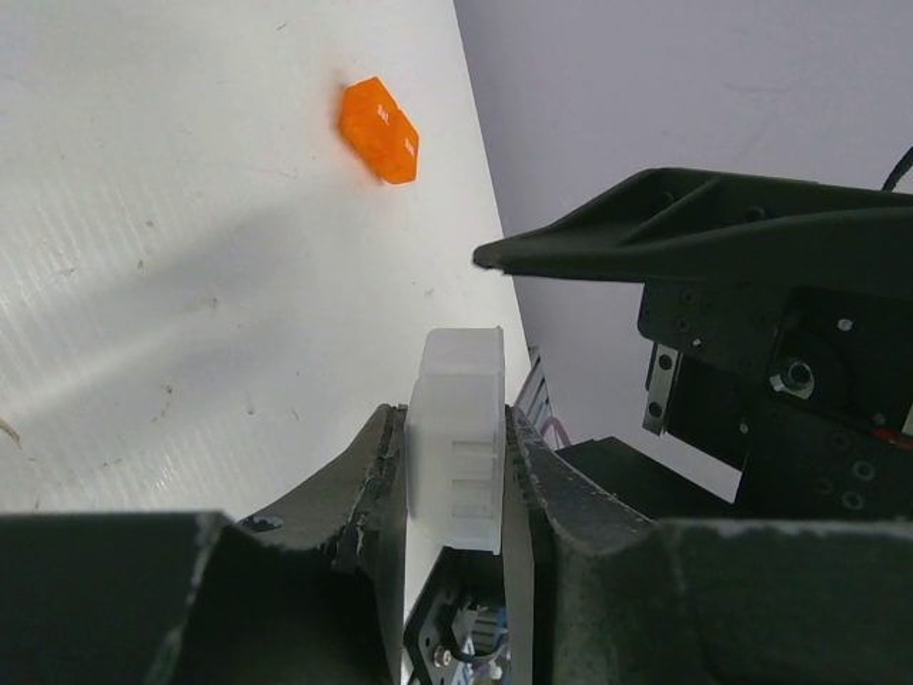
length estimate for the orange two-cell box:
6 cm
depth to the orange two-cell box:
33 cm
